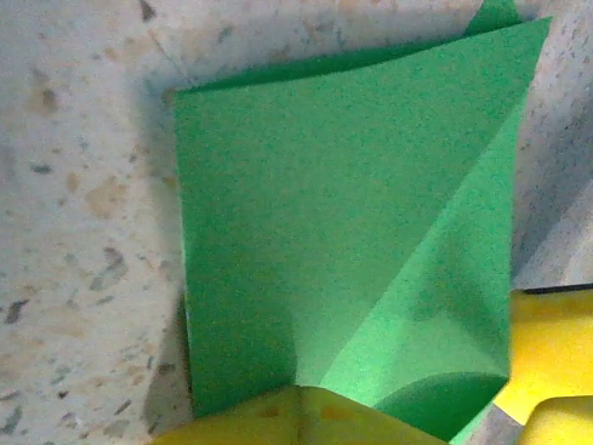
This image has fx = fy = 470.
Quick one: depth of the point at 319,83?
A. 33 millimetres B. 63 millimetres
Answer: B
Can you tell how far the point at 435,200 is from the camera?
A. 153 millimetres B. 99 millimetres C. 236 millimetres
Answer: B
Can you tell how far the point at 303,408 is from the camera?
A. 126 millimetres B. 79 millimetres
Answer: B
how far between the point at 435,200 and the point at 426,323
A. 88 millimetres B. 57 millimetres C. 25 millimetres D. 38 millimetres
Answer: D
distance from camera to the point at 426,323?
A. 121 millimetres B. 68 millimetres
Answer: A
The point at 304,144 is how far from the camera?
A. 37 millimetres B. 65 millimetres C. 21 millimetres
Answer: B
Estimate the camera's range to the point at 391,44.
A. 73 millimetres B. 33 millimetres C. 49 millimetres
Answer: A
